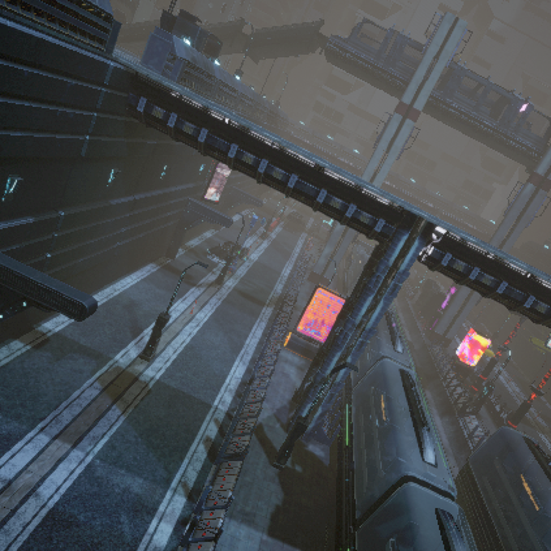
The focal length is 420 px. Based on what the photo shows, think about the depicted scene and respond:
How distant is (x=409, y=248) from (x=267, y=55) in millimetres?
33035

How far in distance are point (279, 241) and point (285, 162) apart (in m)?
34.8

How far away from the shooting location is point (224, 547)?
46.5ft

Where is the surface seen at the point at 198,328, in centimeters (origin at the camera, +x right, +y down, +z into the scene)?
(-446, 312, 2552)

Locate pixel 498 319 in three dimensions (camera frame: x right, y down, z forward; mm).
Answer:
(32307, 6342, 57618)

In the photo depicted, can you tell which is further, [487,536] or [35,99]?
[487,536]

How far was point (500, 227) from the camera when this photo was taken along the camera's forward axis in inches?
1493

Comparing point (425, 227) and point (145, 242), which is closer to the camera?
point (425, 227)

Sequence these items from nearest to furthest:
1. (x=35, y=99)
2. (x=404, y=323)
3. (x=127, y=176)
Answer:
(x=35, y=99) → (x=127, y=176) → (x=404, y=323)

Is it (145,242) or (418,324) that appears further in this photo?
(418,324)

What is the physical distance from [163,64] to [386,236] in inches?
557

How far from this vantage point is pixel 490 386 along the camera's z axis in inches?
1224

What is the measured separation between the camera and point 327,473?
1908 centimetres

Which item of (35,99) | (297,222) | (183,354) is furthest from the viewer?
(297,222)

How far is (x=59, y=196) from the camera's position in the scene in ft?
54.8

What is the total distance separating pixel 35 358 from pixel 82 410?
3.31m

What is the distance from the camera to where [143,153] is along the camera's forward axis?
68.7 feet

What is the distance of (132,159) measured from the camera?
67.7 ft

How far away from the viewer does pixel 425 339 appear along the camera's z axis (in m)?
42.1

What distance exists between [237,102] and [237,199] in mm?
11882

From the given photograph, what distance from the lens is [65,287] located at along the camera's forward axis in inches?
571

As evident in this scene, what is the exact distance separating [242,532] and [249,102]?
104ft

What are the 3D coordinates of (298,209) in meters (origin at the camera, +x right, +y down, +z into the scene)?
(4.69, -12.76, 78.66)
